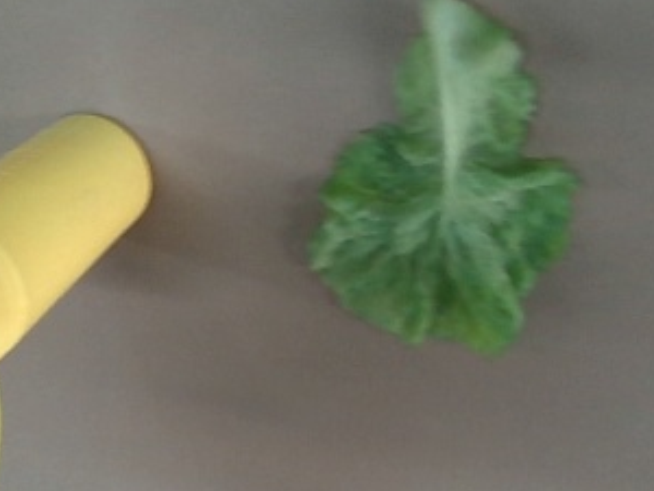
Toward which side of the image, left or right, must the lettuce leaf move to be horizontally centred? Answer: left
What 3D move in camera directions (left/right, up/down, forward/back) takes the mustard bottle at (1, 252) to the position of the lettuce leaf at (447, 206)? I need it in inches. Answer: 7.1 to the right, then 1.0 up, then 3.0 forward
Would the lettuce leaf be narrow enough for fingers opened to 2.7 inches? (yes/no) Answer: No
